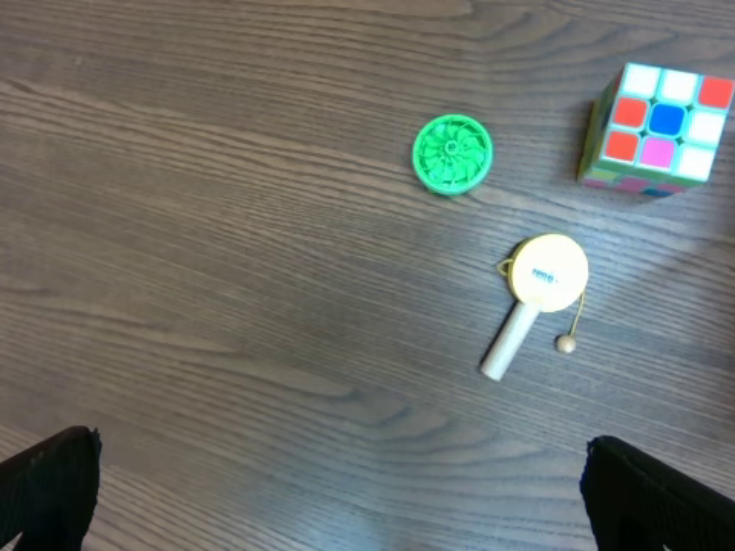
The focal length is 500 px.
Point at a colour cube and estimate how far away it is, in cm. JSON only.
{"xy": [659, 129], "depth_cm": 26.7}
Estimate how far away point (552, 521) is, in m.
0.33
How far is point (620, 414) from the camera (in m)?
0.32
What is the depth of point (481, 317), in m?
0.34
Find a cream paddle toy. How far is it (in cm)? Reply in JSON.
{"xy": [538, 291], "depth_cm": 31.6}
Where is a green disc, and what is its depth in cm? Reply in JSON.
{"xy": [452, 153], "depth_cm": 32.3}
